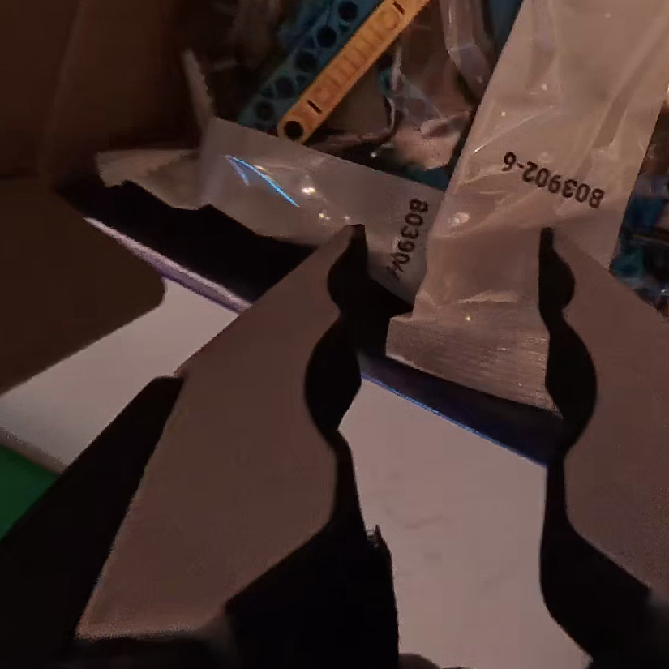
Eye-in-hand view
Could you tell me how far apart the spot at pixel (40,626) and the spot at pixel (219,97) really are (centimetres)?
roughly 14.0 centimetres
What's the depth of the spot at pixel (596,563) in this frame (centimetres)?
roughly 6.6 centimetres
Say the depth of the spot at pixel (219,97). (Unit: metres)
roughly 0.178 metres
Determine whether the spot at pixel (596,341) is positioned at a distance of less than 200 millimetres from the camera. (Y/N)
Y
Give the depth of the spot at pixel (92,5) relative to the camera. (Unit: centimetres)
roughly 17.0 centimetres
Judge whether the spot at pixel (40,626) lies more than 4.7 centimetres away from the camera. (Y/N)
Y
